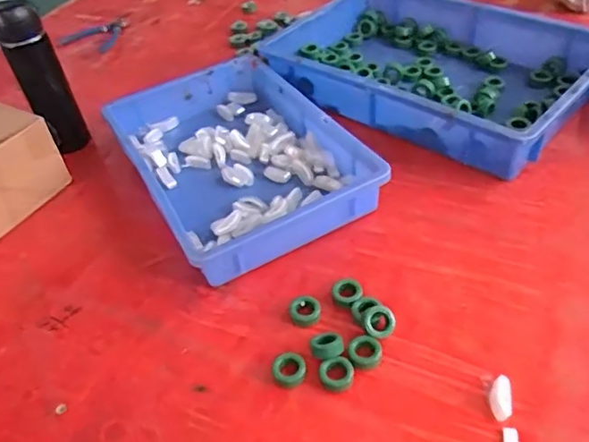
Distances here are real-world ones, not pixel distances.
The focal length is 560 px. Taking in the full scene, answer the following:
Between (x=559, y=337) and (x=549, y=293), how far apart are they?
51 mm

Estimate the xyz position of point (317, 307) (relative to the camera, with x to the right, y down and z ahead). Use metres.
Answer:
(0.023, 0.086, 0.558)

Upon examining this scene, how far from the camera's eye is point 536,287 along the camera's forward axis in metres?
0.558

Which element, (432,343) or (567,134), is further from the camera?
(567,134)

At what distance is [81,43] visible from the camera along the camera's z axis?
107.4 cm

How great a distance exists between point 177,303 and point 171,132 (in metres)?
0.337

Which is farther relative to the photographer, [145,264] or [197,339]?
[145,264]

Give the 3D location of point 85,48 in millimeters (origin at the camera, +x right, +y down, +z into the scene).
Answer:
(-393, -323, 1055)

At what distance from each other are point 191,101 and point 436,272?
45.5 centimetres

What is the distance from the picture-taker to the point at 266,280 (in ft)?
1.983

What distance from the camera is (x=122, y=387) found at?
528 mm

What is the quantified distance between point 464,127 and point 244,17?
59.2 centimetres

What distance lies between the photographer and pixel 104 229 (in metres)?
0.705

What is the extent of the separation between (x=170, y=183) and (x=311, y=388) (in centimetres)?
35.3

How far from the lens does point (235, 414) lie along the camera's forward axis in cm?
49.3

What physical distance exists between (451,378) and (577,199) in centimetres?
28.9

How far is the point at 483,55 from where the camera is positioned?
838 millimetres

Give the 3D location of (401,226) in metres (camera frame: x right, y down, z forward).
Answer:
(0.123, 0.007, 0.643)

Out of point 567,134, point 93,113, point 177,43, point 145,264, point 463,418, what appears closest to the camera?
point 463,418

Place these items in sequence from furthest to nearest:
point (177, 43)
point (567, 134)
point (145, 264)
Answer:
point (177, 43) → point (567, 134) → point (145, 264)

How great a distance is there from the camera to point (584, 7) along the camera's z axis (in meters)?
0.921

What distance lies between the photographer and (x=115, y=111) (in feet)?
2.557

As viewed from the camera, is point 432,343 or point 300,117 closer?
point 432,343
